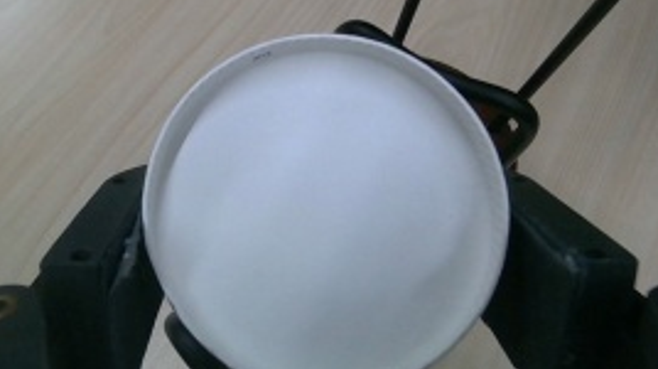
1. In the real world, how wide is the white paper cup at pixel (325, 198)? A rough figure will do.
2 inches, roughly.
